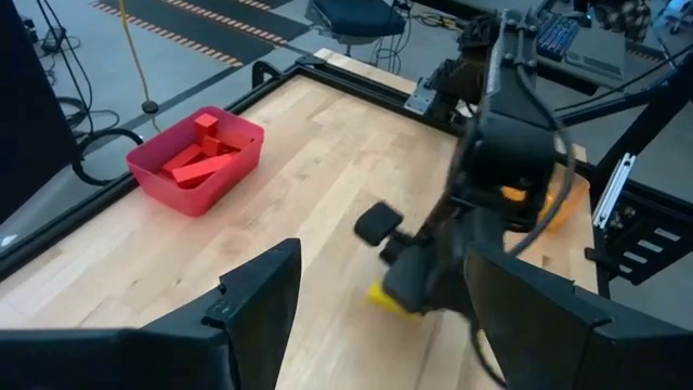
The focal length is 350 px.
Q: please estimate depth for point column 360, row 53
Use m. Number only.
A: 2.508
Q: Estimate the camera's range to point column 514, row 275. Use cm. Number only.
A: 7.9
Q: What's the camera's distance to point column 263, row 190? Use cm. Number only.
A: 58.7
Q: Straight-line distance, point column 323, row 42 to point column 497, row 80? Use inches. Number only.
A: 128.3
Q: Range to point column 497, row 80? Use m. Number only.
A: 0.319
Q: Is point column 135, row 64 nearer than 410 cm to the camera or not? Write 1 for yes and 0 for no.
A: 1
